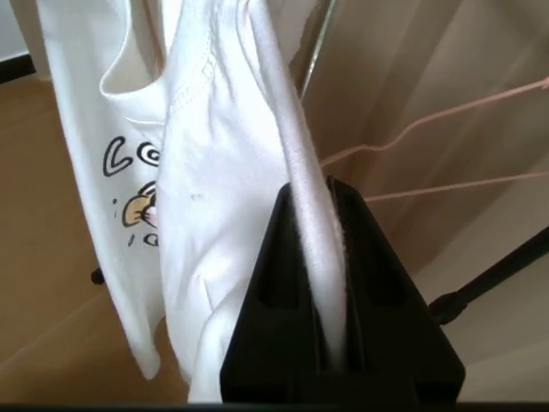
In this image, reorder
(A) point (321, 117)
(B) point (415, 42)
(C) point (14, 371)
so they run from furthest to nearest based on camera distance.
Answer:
(C) point (14, 371)
(A) point (321, 117)
(B) point (415, 42)

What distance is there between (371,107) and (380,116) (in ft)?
0.07

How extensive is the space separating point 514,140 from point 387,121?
0.20 m

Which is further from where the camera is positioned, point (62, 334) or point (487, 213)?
point (62, 334)

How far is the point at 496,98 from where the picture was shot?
0.49m

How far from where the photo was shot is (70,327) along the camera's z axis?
1.03 metres

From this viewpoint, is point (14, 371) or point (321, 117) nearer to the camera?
point (321, 117)

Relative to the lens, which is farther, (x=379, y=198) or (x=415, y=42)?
(x=379, y=198)

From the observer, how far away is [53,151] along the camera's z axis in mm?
1329

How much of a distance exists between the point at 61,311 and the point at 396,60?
1.07 m

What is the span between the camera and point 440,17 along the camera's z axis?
0.47m

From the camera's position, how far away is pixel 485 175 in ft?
1.87

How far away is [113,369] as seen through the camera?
1.01 meters

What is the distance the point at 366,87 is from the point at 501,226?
32.8 cm

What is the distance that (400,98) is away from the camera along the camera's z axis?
0.58 m

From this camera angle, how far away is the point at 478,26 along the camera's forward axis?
1.483 ft

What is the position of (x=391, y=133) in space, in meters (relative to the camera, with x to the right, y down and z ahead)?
(0.206, -0.128, 0.638)

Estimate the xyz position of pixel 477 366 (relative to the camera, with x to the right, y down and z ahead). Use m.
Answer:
(0.508, 0.404, 0.889)

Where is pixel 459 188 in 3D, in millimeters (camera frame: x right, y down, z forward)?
(317, -31, 617)

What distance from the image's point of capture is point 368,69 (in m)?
0.58

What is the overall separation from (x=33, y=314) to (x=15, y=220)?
32.2 cm

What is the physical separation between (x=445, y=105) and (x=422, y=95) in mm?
38

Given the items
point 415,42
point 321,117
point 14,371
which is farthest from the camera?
point 14,371
